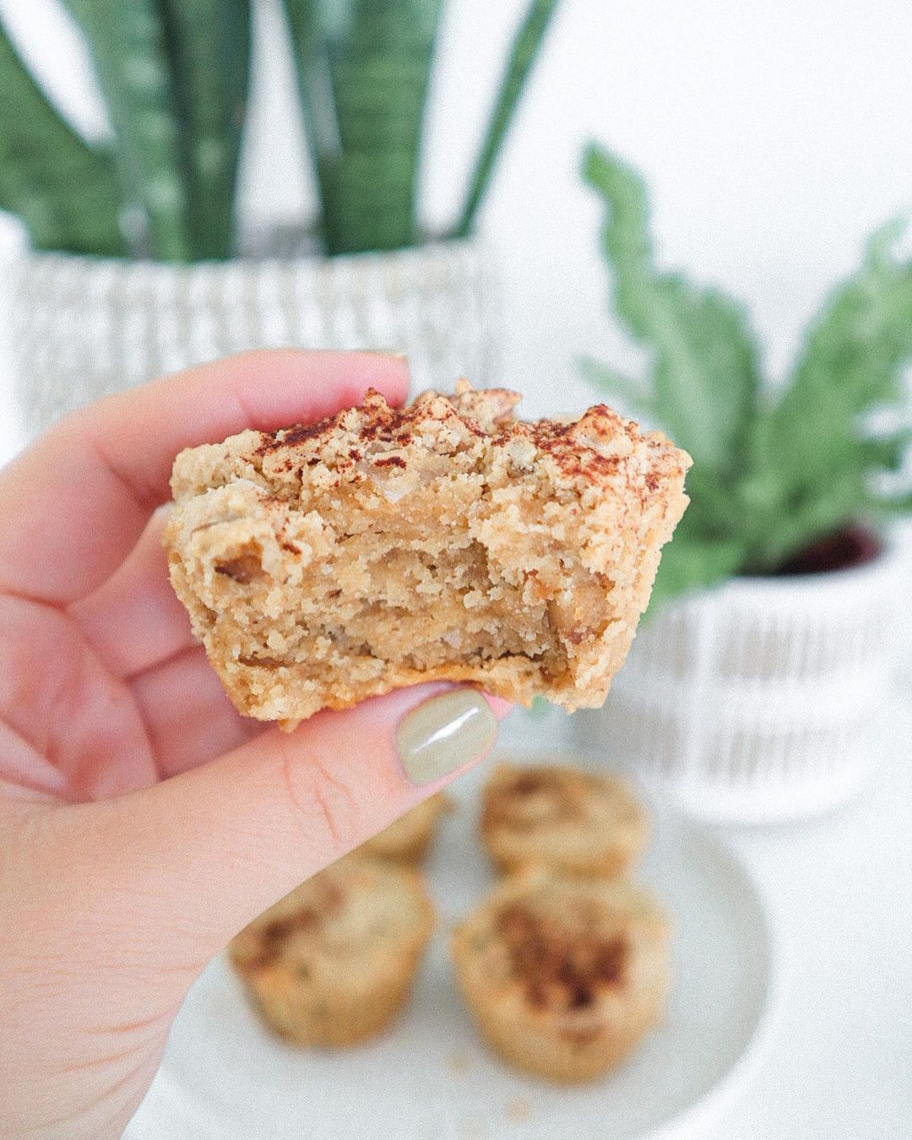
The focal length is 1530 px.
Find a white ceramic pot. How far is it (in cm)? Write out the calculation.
Position in the image: (241, 312)
Endpoints: (13, 329), (491, 299)
Apparent size = √((491 − 13)² + (329 − 299)²) = 479 px
Real size ≈ 16.8 cm
Depth = focal length × real size / apparent size = 1530 × 16.8 / 479 = 53.7 cm
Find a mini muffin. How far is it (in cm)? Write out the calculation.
Position in the image: (564, 973)
Endpoints: (458, 966), (667, 977)
Apparent size = √((667 − 458)² + (977 − 966)²) = 209 px
Real size ≈ 6.5 cm
Depth = focal length × real size / apparent size = 1530 × 6.5 / 209 = 47.6 cm
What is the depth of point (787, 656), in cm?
55.8
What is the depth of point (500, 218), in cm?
65.5
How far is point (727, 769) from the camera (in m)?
0.581
